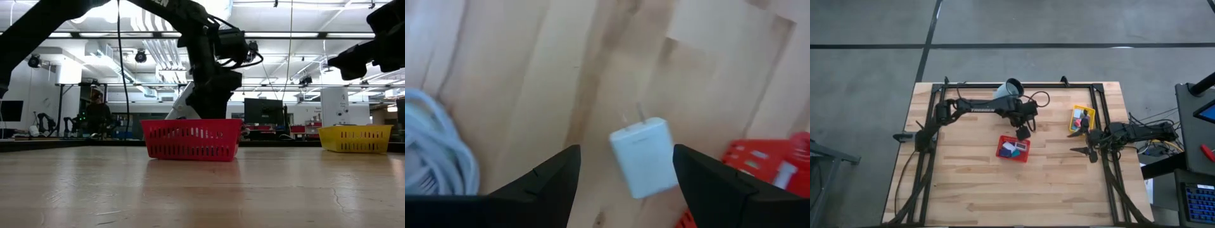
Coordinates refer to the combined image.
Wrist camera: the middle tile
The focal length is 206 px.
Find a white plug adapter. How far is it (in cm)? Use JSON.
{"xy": [643, 157], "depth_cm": 13.1}
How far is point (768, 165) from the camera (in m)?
0.12
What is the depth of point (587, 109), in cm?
15.3
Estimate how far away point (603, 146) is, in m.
0.16
